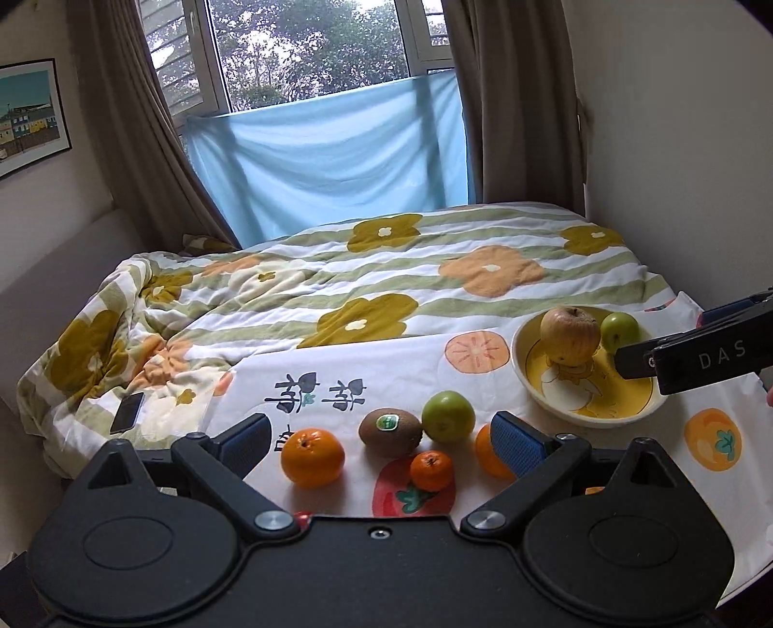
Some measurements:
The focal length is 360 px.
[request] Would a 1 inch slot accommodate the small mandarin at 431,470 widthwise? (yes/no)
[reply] no
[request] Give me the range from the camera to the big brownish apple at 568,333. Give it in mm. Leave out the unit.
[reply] 351
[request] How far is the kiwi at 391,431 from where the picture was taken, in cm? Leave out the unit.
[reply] 33.0
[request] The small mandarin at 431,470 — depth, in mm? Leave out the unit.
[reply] 298
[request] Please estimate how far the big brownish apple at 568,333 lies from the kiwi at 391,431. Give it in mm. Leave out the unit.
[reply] 215
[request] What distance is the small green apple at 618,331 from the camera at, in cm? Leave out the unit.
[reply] 35.8
